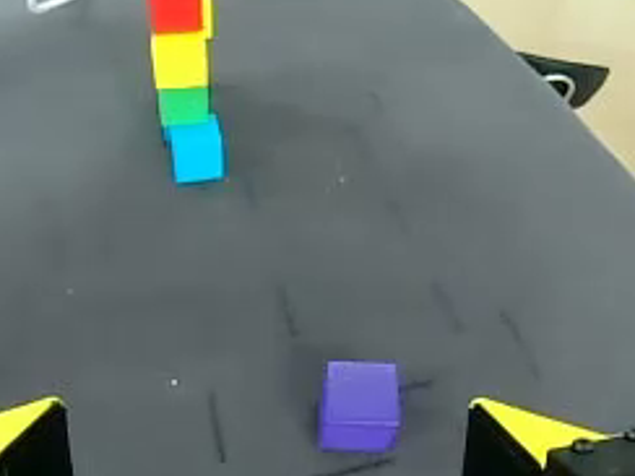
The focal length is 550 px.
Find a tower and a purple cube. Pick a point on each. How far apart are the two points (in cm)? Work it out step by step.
Tower: pixel (186, 68), depth ≈ 30.8 cm
Purple cube: pixel (360, 407), depth ≈ 20.8 cm
Offset across the image ≈ 18.4 cm
Depth offset = 30.8 − 20.8 = 10.0 cm
Total distance = √(offset across the image² + depth offset²) = √(18.4² + 10.0²) = 20.9 cm
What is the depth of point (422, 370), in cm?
25.3
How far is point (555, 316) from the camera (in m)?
0.276
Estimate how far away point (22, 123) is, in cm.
38.4
